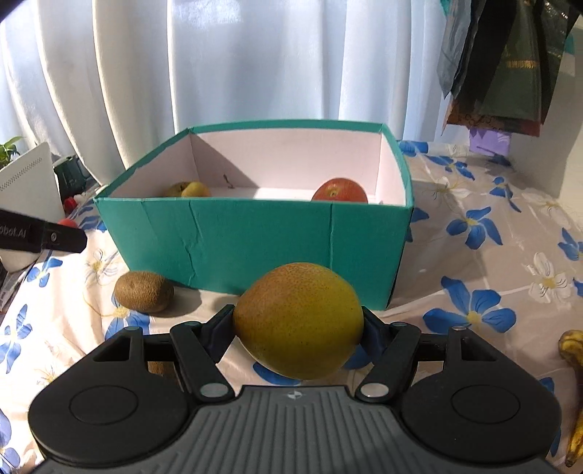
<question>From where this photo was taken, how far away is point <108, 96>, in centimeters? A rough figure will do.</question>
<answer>approx. 37 centimeters</answer>
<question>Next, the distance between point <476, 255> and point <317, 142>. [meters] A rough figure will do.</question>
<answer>approx. 0.24 meters</answer>
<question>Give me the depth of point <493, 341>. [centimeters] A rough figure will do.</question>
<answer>approx. 18 centimeters</answer>
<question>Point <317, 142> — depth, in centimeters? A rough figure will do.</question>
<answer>approx. 34 centimeters</answer>
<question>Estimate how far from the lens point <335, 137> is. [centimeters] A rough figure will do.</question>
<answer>approx. 33 centimeters</answer>
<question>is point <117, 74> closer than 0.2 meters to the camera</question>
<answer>no</answer>
